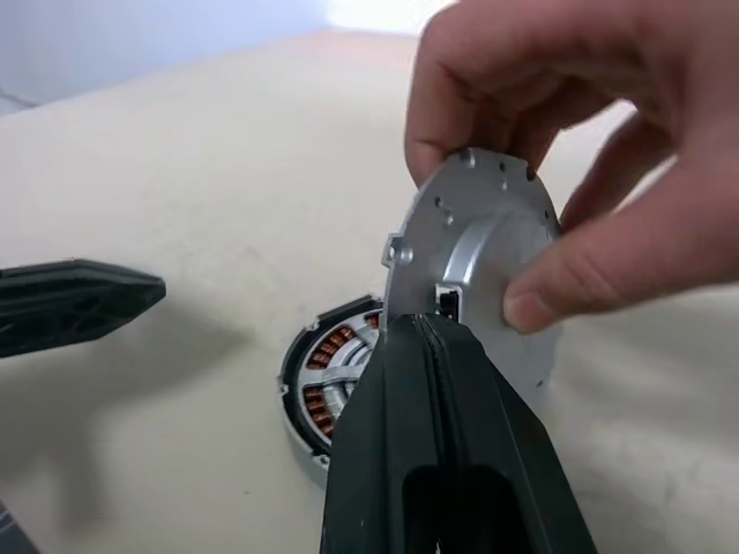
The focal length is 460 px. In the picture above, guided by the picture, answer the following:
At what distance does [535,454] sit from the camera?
6.1 cm

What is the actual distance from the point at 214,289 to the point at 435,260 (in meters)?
0.177

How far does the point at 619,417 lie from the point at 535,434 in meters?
0.146

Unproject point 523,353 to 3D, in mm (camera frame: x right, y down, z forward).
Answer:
(47, 23, 134)

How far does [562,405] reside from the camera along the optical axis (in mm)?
188

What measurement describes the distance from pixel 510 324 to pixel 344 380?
0.282 ft

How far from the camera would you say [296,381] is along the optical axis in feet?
0.599

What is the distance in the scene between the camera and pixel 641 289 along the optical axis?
0.094 metres

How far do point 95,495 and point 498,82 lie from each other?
0.194m

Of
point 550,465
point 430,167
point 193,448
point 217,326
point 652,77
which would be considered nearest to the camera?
point 550,465

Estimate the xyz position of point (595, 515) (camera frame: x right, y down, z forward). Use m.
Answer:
(0.079, 0.082, 0.154)

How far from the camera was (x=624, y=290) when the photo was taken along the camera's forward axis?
0.096m

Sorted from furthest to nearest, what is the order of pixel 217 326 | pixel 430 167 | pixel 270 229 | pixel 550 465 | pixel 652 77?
pixel 270 229, pixel 217 326, pixel 430 167, pixel 652 77, pixel 550 465

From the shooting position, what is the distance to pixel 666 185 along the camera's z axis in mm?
90

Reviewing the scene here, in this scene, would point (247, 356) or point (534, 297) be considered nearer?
point (534, 297)

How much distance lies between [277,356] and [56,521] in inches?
4.02

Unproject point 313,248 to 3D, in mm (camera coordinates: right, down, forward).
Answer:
(-32, -17, 282)

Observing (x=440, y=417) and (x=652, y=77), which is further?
(x=652, y=77)

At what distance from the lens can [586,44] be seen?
0.304 ft

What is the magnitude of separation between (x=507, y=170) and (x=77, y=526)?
0.190 metres

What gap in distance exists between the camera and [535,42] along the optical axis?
0.095m

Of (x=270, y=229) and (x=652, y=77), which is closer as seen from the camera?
(x=652, y=77)

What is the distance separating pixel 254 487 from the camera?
0.168 m
